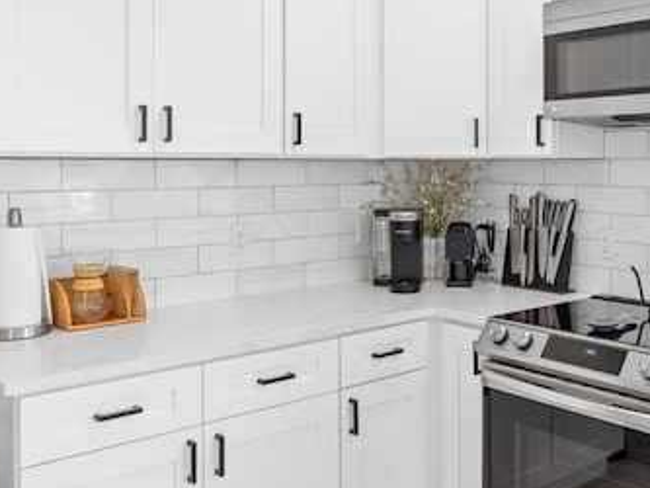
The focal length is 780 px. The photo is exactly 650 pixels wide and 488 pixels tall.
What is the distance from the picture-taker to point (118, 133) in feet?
7.92

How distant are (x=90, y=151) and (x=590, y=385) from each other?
1.59 meters

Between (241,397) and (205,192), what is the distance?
0.89 metres

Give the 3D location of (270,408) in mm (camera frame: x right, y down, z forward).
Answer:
(-155, 483, 2404)

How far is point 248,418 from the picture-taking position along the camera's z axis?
2.36 metres

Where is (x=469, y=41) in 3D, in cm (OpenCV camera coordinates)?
(55, -77, 291)

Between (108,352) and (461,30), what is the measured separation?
1704mm

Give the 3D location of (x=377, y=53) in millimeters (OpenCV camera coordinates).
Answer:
(205, -742, 3007)

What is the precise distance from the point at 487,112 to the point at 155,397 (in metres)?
1.57

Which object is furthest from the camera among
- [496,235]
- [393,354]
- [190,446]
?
[496,235]

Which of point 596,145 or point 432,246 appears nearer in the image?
point 596,145

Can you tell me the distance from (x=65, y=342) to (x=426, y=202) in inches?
61.3

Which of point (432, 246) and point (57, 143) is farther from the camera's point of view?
point (432, 246)

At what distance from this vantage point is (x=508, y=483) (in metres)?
2.52

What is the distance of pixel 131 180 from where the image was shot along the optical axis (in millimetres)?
2767

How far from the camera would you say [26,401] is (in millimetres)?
1976

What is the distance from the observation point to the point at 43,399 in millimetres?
2000

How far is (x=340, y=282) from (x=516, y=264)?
0.73 m

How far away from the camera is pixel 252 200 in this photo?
3.05 m

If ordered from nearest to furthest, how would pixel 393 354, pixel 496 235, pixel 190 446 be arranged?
pixel 190 446
pixel 393 354
pixel 496 235

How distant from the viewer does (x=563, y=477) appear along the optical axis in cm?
231

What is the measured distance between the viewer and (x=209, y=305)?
9.44 ft
